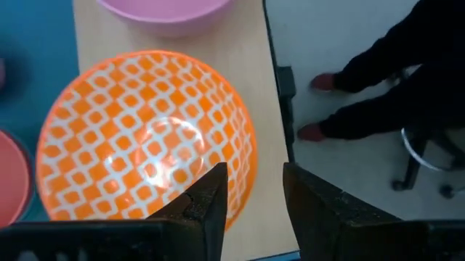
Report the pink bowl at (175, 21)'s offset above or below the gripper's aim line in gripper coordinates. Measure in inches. 2.9 in up.
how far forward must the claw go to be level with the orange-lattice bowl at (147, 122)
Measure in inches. Approx. 3.0 in.
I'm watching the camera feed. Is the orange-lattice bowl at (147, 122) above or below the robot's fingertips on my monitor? Above.
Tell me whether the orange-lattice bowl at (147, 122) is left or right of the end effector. Left.
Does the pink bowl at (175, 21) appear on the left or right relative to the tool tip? Left.
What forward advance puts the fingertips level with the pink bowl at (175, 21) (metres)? Approx. 0.098 m.
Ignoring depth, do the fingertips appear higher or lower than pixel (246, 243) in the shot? Higher.
